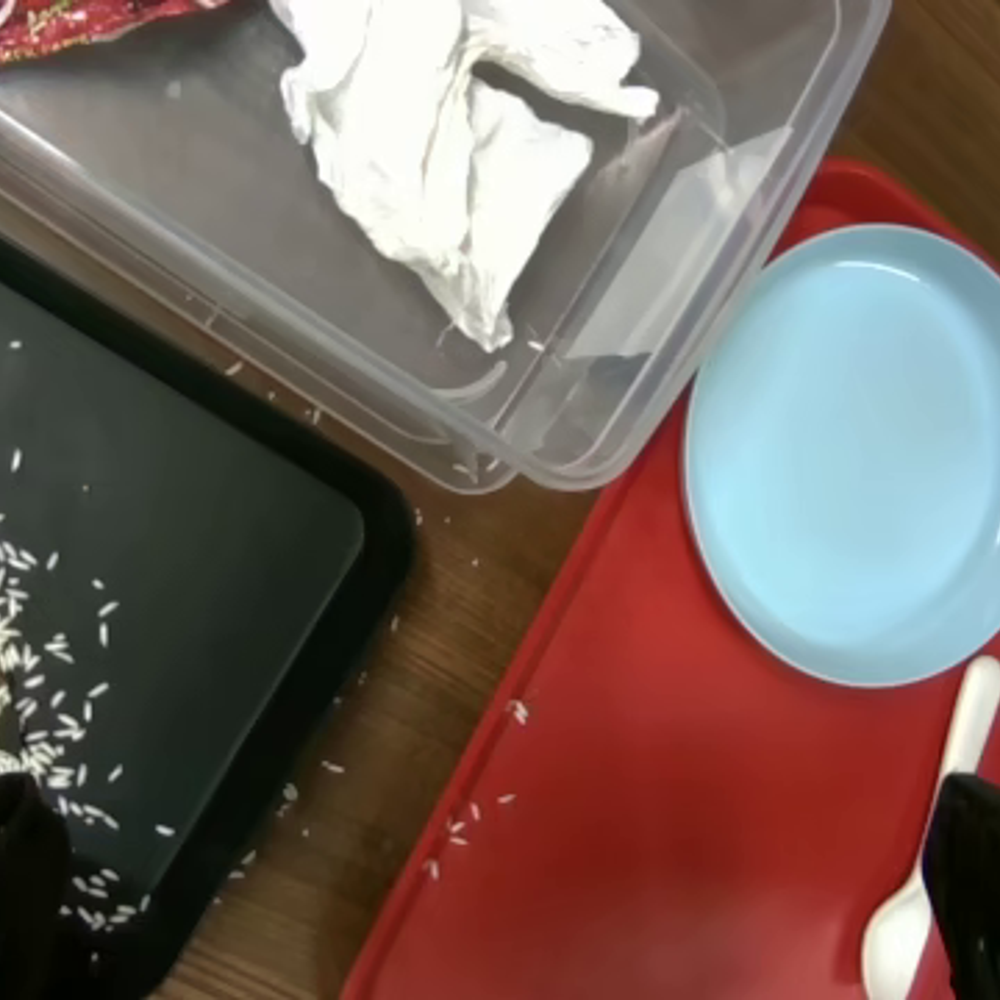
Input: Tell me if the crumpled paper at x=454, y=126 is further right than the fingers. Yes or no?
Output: No
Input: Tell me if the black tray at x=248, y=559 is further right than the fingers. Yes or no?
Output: No
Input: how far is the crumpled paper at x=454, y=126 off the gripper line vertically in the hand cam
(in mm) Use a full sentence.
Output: To line the gripper up with the crumpled paper at x=454, y=126 in its own frame, it must move 54 millimetres up.
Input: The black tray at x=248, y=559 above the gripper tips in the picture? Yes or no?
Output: Yes.
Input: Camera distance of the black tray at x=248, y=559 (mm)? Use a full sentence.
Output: The estimated depth of the black tray at x=248, y=559 from the camera is 307 millimetres.
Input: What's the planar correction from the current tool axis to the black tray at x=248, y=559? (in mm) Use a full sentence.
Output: Aligning the claw with the black tray at x=248, y=559 in gripper coordinates takes 84 millimetres left and 80 millimetres down.
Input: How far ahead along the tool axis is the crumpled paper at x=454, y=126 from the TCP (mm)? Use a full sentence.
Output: Ignoring sideways offset, the crumpled paper at x=454, y=126 is ahead of the fingertips along the tool axis by 242 millimetres.
